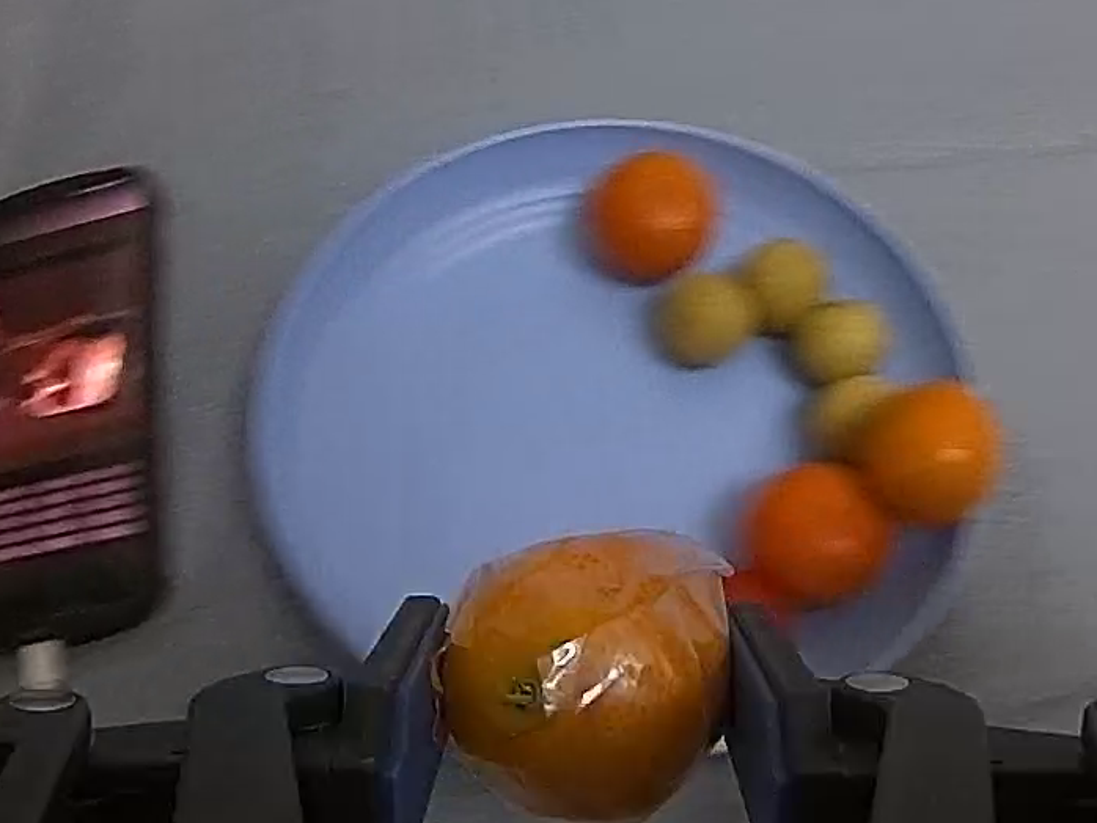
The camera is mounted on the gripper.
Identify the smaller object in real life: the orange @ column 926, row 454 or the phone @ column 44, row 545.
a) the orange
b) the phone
a

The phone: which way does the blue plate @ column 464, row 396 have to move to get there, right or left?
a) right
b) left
b

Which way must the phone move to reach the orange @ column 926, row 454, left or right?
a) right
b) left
a

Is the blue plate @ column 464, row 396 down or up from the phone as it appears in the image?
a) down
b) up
b

